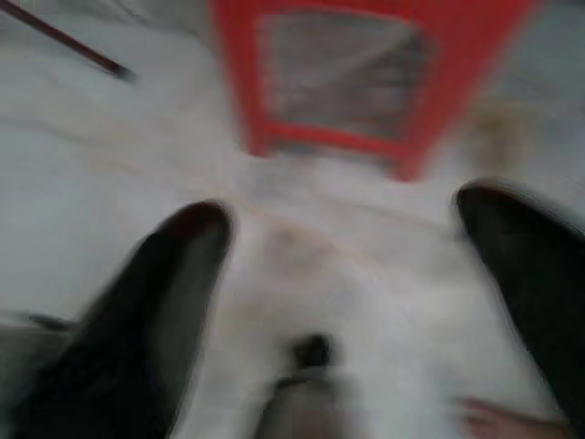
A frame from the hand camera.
<question>Out of pixel column 105, row 139 and pixel column 316, row 328, which one is the farther away?</question>
<answer>pixel column 105, row 139</answer>
<question>Guess how far pixel column 6, row 168 is from the lens. Use m. Digits only.</question>
<answer>0.733</answer>
<question>camera to pixel column 131, row 49 distance pls
Use m. Digits only.</question>
<answer>0.735</answer>
<question>From this vantage point, how far off is pixel column 105, row 156, in m? Digits only.</question>
<answer>0.720</answer>
<question>Compute the depth of pixel column 96, row 155 in camera coordinates. Use m. Digits only.</question>
<answer>0.722</answer>
<question>Tell me how far it is between pixel column 105, row 156 and pixel column 6, row 168. Use m. Digits only.</question>
<answer>0.207</answer>
<question>Distance from camera to pixel column 49, row 109: does it exceed 1.3 m? Yes or no?</question>
<answer>No.</answer>
